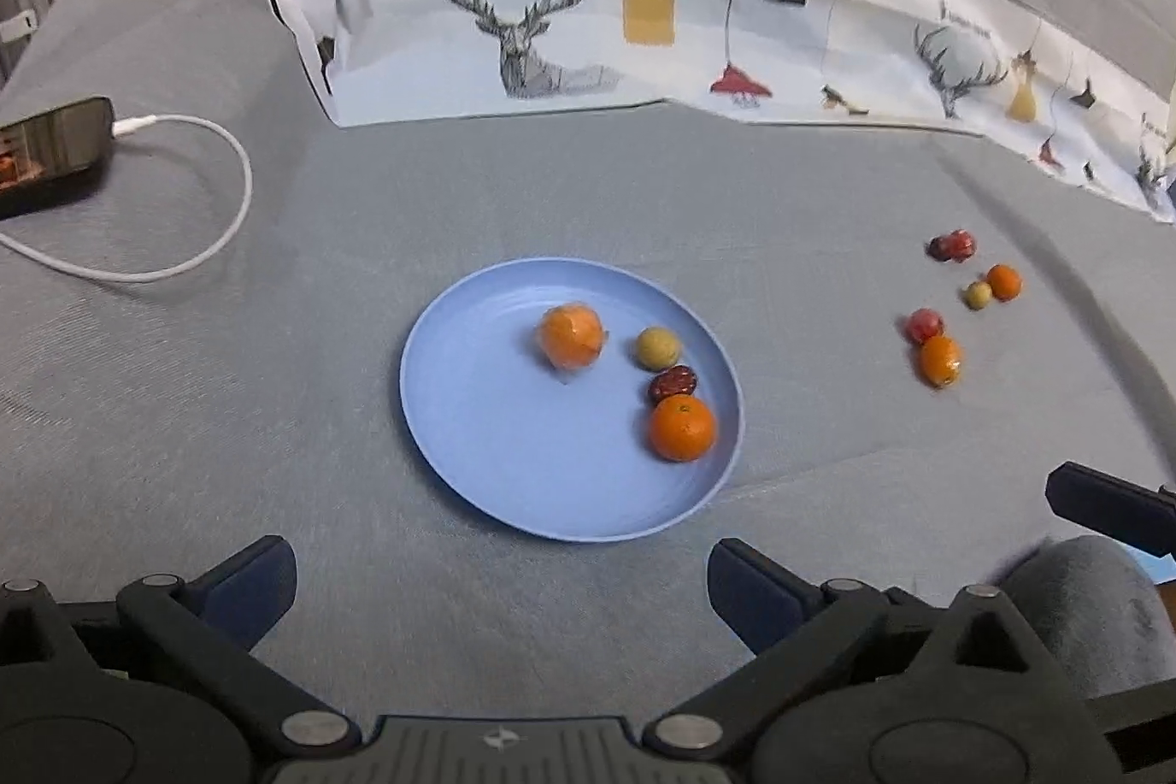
Assess: is the blue plate at <457, 435> too wide for a finger spread of 30 centimeters? Answer in JSON. Answer: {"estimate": false}
left or right: which way does the bare orange at <682, 428> go to reach the blue plate at <457, 435>? Answer in JSON. Answer: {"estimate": "left"}
If the blue plate at <457, 435> were picked up and set down at the yellowish fruit at <656, 347>, which way would it have moved across the image: left or right? Answer in JSON. Answer: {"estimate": "right"}
